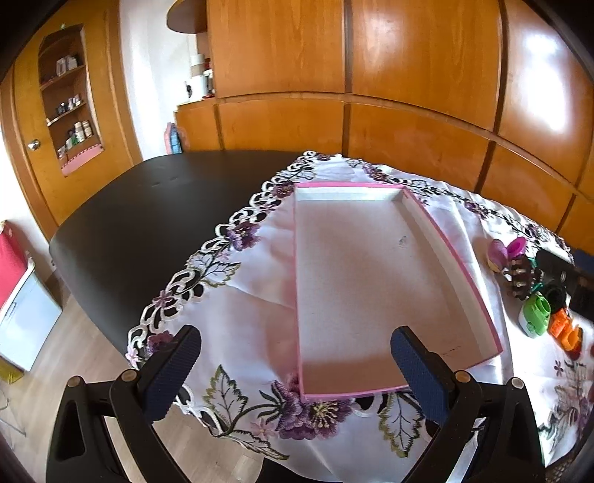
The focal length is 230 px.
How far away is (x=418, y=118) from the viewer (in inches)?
15.63

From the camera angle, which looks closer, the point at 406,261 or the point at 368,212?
the point at 406,261

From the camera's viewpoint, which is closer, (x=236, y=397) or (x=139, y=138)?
(x=236, y=397)

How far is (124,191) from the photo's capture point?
0.492 meters

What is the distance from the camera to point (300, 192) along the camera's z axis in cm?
34.5

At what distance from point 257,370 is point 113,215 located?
492mm

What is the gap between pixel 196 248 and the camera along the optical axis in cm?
29.2

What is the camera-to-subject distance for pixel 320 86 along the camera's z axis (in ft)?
1.404

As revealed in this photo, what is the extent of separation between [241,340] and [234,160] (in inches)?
19.04

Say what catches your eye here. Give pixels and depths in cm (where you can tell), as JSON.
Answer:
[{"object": "shallow pink-rimmed box", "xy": [375, 275], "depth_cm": 24.0}, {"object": "black table", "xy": [141, 215], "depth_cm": 37.9}, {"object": "white floral cloth", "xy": [241, 297], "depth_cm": 22.9}, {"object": "shelf niche", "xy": [71, 100]}]

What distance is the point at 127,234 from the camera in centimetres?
33.7

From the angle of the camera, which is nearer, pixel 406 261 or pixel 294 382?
pixel 294 382

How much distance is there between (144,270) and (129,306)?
0.202ft

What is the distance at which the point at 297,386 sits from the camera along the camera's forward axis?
16.3 centimetres

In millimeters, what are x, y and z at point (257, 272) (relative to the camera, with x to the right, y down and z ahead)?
(-42, 14, 253)

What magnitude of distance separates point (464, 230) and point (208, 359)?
40.2 centimetres

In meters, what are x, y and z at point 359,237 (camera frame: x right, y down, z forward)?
(0.083, -0.029, 0.286)

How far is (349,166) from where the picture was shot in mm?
455
